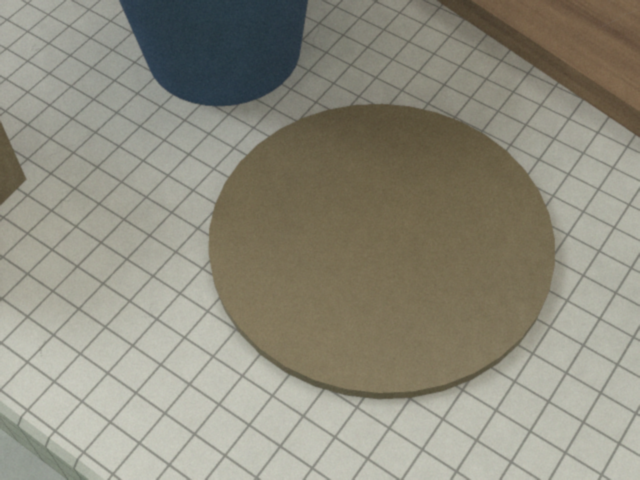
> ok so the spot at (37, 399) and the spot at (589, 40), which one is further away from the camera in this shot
The spot at (589, 40).
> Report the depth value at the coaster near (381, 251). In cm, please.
About 26.4 cm.
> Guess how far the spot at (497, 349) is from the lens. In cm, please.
About 24.7 cm.
